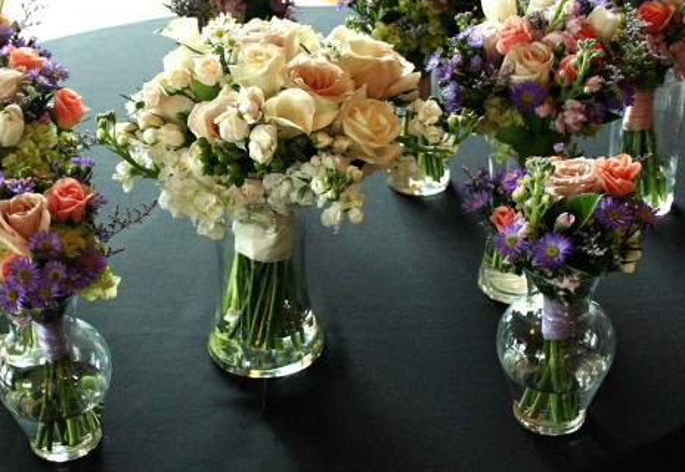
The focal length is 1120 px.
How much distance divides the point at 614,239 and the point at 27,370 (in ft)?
2.10

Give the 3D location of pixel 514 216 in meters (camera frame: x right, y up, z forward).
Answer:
(0.18, 0.02, 1.17)

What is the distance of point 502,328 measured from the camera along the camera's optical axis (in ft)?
4.18

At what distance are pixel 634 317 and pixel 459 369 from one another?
262mm

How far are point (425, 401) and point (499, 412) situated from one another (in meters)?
0.09

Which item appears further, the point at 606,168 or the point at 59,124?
the point at 59,124

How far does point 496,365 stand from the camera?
4.55ft

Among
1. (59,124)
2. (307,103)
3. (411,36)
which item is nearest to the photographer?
(307,103)

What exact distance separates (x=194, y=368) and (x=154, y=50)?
44.2 inches

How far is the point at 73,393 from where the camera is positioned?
1.24m

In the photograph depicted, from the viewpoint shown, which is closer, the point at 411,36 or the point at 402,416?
the point at 402,416

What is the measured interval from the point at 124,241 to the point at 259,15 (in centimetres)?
47

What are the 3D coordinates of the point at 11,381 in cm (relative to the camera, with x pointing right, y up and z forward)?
(-36, -16, 123)

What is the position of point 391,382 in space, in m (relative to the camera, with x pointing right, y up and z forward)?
(0.06, -0.18, 1.36)

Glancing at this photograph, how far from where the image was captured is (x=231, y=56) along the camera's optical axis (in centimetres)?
120

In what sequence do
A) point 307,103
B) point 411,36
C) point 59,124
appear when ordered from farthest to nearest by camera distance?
point 411,36
point 59,124
point 307,103

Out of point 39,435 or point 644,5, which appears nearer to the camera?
point 39,435

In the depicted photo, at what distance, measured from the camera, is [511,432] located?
127 centimetres

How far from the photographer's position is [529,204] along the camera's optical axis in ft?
3.76

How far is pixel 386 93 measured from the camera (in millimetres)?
1257

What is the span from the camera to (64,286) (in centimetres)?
113

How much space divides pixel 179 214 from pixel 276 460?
291mm

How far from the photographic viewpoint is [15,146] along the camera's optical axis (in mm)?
1312
